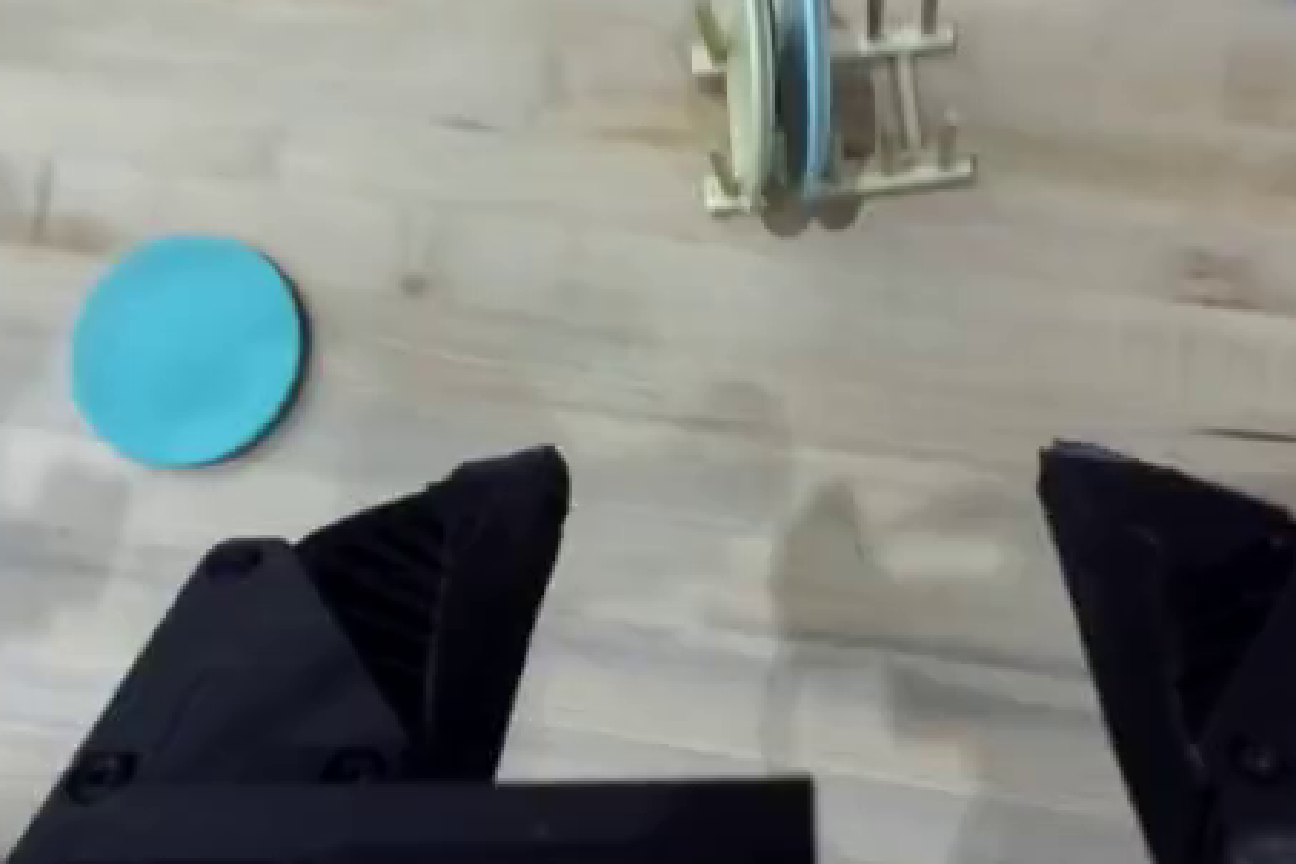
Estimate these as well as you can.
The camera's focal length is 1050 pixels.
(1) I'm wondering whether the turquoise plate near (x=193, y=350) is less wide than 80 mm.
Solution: No.
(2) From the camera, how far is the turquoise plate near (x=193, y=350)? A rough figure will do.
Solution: About 512 mm.
